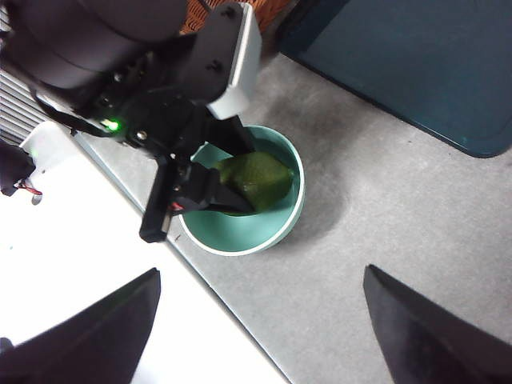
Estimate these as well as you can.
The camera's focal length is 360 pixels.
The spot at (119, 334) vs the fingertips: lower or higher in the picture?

lower

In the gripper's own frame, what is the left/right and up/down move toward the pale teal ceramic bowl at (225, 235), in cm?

3.6 cm left and 9.1 cm down

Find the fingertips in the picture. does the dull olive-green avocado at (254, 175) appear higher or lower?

higher

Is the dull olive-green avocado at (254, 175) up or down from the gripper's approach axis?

down

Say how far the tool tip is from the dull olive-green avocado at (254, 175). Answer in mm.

approx. 177 mm

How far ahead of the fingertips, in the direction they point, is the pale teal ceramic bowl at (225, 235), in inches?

approx. 7.8 in

